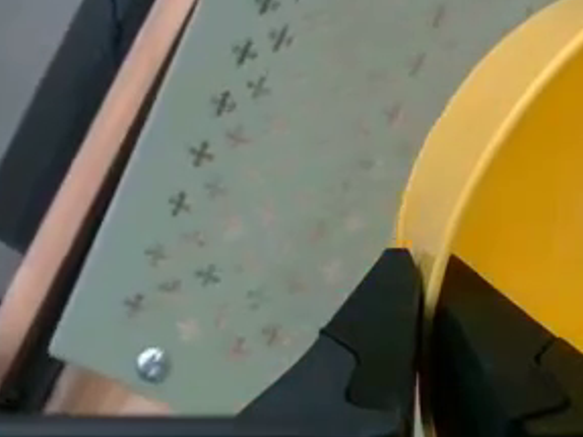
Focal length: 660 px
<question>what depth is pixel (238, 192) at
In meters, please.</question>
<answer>0.196</answer>
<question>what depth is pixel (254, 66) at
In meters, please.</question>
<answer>0.192</answer>
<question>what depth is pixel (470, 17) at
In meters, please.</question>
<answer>0.191</answer>
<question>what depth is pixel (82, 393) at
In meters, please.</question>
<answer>0.368</answer>
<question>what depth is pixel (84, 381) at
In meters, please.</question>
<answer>0.367</answer>
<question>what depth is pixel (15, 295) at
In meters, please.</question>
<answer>0.364</answer>
